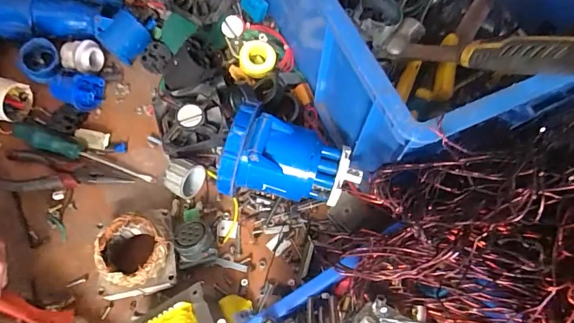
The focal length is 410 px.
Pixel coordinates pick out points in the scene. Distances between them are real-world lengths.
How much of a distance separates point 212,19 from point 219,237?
0.29 m

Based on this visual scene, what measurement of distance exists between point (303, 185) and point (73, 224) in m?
0.28

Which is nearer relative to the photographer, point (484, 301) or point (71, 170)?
point (484, 301)

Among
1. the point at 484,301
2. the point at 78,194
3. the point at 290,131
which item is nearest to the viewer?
the point at 484,301

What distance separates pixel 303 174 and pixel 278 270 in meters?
0.12

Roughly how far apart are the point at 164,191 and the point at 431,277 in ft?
1.02

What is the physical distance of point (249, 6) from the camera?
0.55m

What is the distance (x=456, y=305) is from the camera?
13.91 inches

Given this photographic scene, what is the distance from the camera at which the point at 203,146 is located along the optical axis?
493mm

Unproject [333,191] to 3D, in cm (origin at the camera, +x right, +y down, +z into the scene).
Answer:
(4.9, 3.1, 43.3)

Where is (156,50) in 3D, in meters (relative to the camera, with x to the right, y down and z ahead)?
(-0.176, -0.148, 0.554)

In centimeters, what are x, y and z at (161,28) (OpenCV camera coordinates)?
(-17.4, -18.4, 57.1)

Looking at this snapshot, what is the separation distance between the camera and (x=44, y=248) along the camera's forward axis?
46.4 centimetres

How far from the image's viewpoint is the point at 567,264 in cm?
29.7

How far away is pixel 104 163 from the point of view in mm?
502

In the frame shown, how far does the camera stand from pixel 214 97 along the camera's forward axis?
20.36 inches

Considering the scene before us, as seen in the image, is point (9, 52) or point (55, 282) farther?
point (9, 52)

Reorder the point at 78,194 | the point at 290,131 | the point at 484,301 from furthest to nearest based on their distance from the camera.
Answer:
the point at 78,194 > the point at 290,131 > the point at 484,301

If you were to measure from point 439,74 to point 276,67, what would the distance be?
20.4cm

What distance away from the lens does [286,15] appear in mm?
537

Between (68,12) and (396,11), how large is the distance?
1.389 ft

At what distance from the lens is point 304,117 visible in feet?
1.69

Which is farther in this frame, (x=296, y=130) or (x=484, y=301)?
(x=296, y=130)
